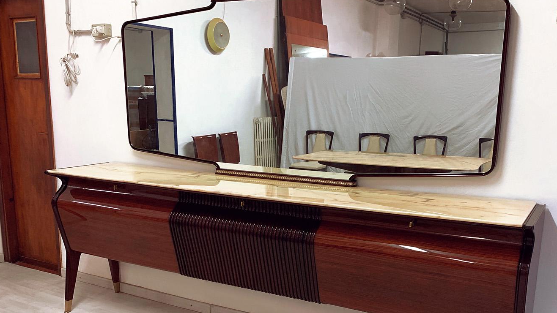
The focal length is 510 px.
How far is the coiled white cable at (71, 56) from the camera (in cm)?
331.8
